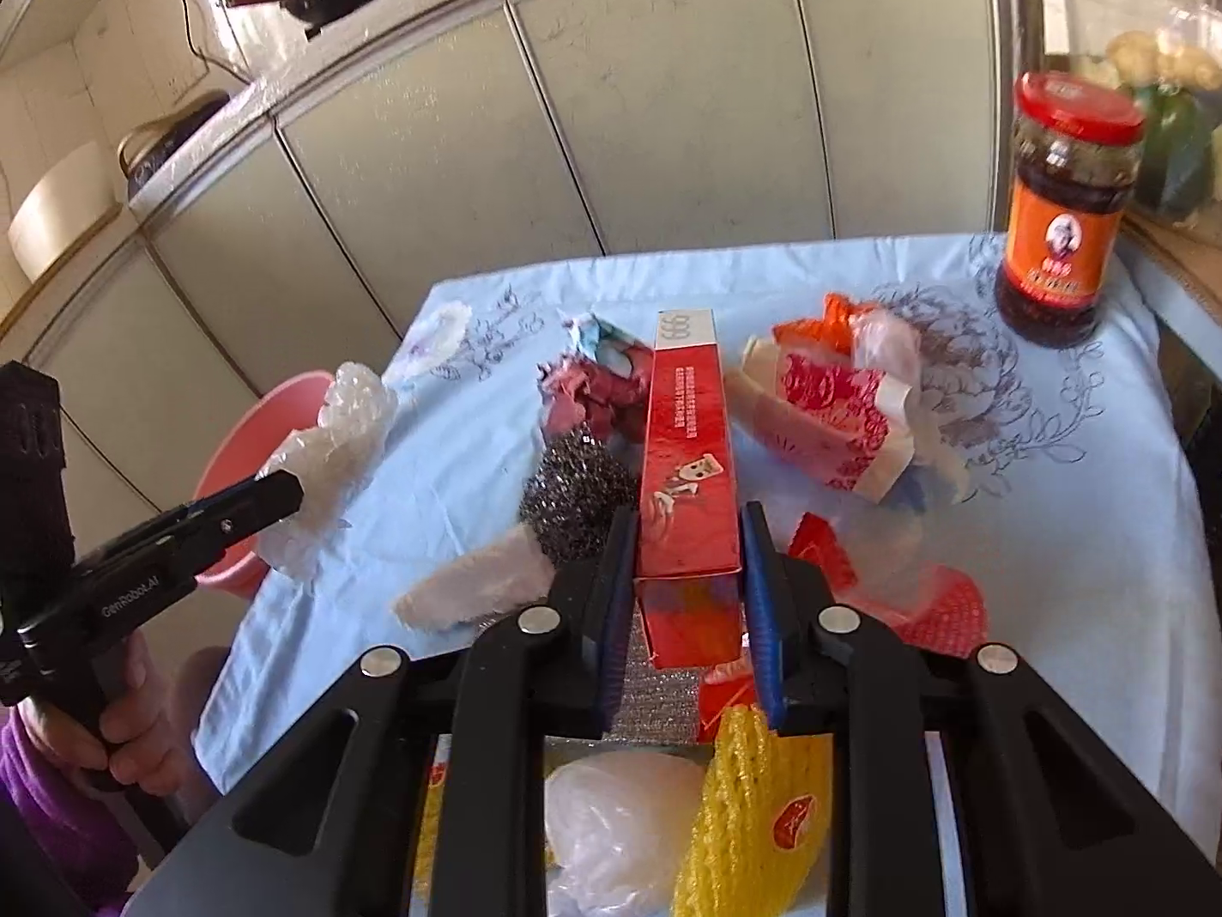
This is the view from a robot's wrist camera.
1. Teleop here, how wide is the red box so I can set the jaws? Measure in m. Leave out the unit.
0.022
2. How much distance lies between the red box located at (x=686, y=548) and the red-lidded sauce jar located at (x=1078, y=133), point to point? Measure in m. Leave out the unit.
0.215
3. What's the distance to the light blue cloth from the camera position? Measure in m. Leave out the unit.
0.173
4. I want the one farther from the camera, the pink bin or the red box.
pink bin
